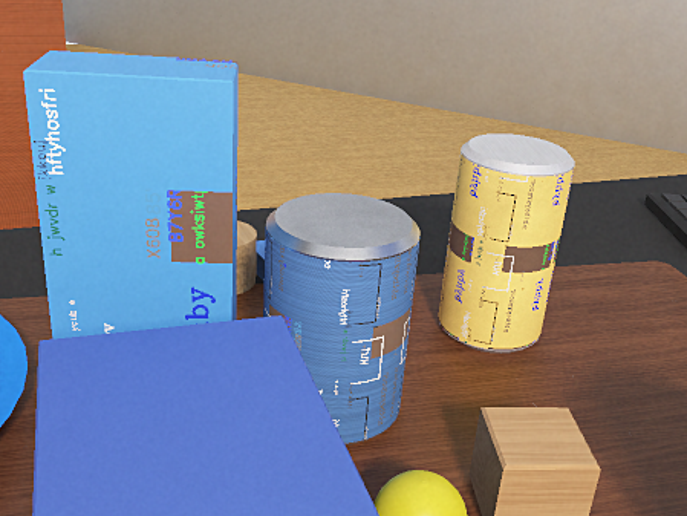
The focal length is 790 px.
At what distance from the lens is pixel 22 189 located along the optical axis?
5.385ft

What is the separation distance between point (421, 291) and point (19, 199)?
1.32 metres

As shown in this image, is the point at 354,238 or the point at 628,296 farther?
the point at 628,296

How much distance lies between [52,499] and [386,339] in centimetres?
18.7

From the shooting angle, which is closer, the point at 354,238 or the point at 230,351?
the point at 230,351

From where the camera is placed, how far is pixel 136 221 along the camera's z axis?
35.1 cm

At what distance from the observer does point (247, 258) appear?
1.720ft

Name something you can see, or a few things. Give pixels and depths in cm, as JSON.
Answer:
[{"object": "ball", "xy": [421, 509], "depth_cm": 30.9}, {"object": "can", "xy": [346, 300], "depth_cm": 35.5}, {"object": "box", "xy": [135, 189], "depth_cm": 34.4}]

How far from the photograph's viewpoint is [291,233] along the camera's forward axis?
1.174ft

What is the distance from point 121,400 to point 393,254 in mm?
142

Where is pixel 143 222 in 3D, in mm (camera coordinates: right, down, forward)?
(-89, -16, 351)

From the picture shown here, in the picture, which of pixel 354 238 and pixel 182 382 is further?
pixel 354 238

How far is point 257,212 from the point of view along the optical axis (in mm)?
660

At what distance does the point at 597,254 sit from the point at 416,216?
0.498ft

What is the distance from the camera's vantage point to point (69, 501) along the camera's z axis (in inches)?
8.59

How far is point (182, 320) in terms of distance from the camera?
374mm

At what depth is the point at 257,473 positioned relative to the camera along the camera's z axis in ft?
0.76

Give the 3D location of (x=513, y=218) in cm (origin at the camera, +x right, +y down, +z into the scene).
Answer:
(9.5, -2.2, 44.1)
